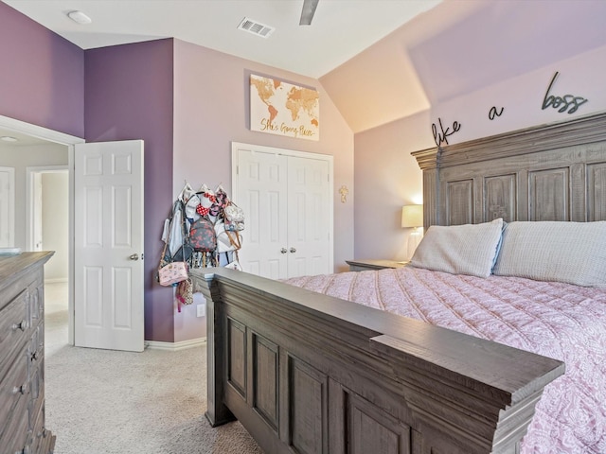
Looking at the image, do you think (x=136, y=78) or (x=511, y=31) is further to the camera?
(x=136, y=78)

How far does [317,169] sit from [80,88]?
2654 millimetres

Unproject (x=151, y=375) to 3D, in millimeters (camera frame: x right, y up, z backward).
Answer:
(-1216, -1193, -2797)

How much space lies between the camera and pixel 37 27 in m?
3.05

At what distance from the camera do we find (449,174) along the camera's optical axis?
3420mm

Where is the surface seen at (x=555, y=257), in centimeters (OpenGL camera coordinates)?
(155, -19, -215)

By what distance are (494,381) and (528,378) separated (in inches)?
2.3

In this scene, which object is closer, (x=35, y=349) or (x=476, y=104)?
(x=35, y=349)

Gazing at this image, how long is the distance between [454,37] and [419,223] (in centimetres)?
172

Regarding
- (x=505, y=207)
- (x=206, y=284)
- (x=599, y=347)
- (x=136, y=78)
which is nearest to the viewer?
(x=599, y=347)

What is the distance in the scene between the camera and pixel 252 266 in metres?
3.87

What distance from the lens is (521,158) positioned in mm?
2848

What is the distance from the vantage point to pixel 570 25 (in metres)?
2.48

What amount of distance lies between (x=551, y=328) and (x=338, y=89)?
3776mm

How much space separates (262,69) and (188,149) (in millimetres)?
1301

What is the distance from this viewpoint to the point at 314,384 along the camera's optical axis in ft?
4.02

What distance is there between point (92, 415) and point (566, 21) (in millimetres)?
4154

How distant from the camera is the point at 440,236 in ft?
9.23

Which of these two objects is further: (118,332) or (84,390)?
(118,332)

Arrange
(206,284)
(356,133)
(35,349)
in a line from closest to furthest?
(35,349), (206,284), (356,133)

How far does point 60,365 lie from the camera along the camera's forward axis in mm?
3012

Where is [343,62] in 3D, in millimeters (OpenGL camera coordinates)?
(452, 1846, -3928)

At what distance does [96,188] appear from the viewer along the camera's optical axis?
136 inches
